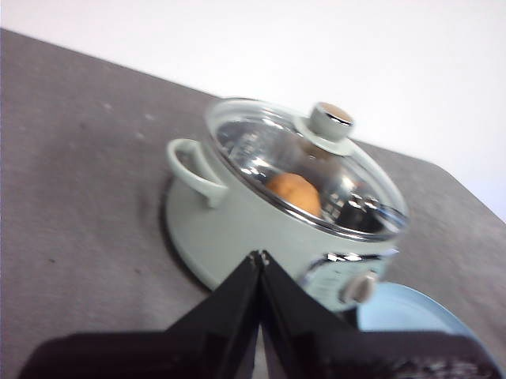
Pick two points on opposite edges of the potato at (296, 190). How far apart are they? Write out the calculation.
Actual size ≈ 5.9 cm
Edges: (274, 177), (320, 204)
Size in the image = sqrt((320 - 274)^2 + (204 - 177)^2) = 53 px
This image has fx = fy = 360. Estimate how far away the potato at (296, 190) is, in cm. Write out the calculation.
Depth = focal length * actual size / size in the image = 360 * 5.9 / 53 = 40.1 cm
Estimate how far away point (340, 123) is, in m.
0.339
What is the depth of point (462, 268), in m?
0.646
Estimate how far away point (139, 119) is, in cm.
57.8
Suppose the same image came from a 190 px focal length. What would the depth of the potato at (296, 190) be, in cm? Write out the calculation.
Depth = focal length * actual size / size in the image = 190 * 5.9 / 53 = 21.2 cm
